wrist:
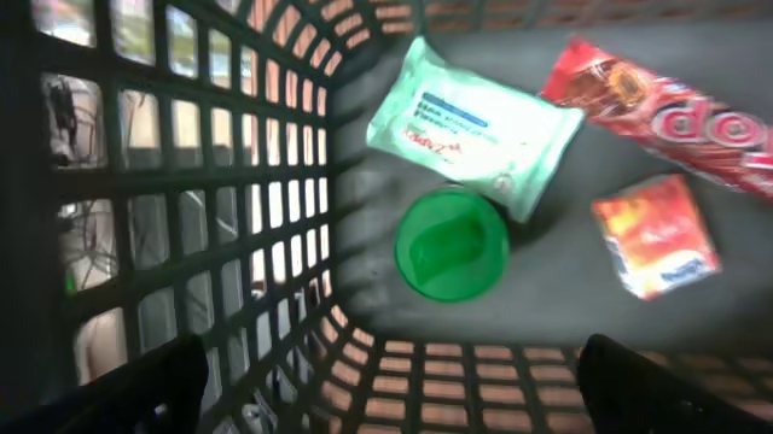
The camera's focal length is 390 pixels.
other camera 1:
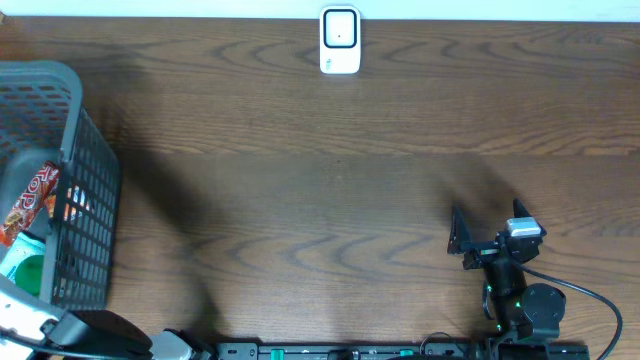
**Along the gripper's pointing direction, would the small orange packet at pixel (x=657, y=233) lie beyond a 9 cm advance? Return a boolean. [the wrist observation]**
True

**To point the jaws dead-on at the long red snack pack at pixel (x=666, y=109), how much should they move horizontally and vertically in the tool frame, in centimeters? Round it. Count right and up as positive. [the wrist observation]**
(19, 2)

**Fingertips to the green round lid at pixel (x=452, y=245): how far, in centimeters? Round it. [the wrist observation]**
13

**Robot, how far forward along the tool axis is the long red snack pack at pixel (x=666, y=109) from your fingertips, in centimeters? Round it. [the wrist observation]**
20

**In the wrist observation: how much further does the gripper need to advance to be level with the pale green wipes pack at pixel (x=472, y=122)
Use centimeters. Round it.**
20

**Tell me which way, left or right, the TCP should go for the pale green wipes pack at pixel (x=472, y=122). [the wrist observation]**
right

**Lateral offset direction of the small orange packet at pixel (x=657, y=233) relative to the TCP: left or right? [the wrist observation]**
right

